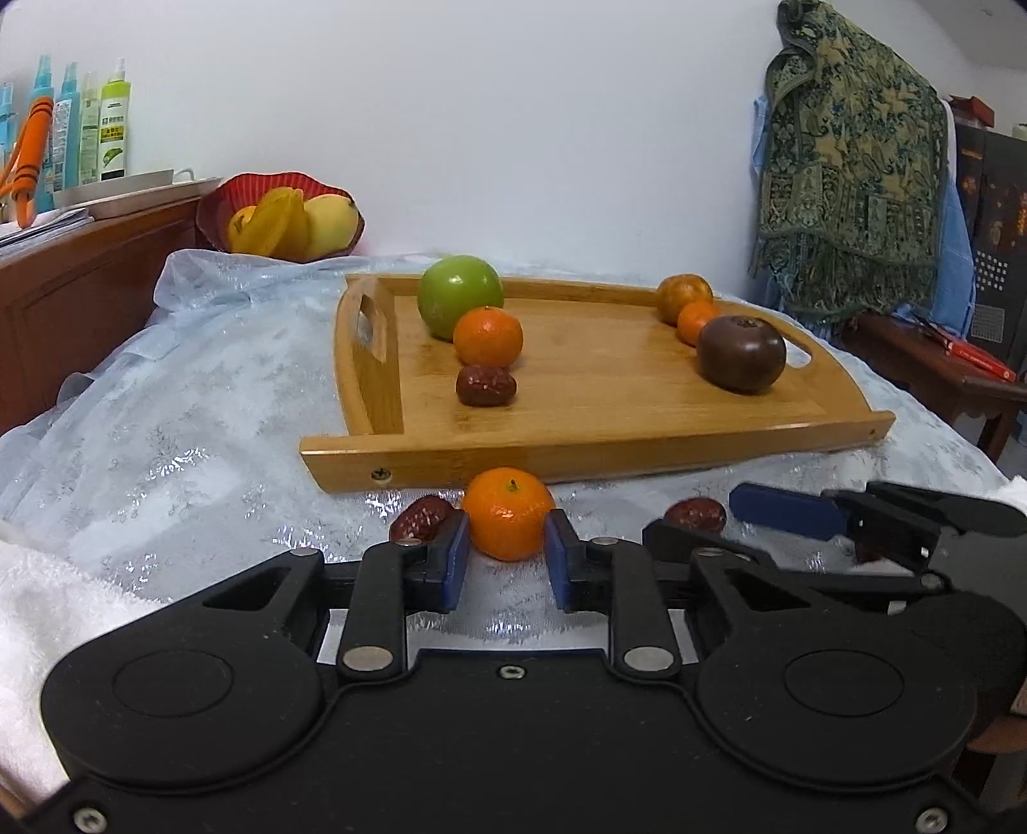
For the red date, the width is 0.02 m.
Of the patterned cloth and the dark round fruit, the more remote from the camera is the patterned cloth.
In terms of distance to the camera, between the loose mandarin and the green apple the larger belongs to the green apple.
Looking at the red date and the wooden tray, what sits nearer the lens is the wooden tray.
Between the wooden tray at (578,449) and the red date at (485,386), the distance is 0.06 m.
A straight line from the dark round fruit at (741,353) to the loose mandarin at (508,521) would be 0.21 m long.
